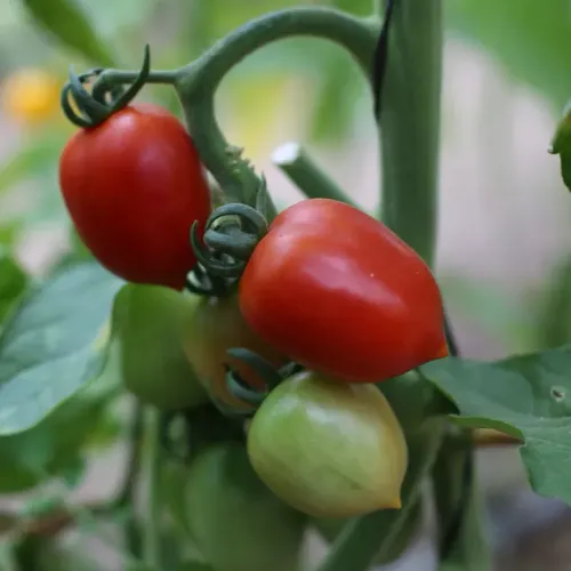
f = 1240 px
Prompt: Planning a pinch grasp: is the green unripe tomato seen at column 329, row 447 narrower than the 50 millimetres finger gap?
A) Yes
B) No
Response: A

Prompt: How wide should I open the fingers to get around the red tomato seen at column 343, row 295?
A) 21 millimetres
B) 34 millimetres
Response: B

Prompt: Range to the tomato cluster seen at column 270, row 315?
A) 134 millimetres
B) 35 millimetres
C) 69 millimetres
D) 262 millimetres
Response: D

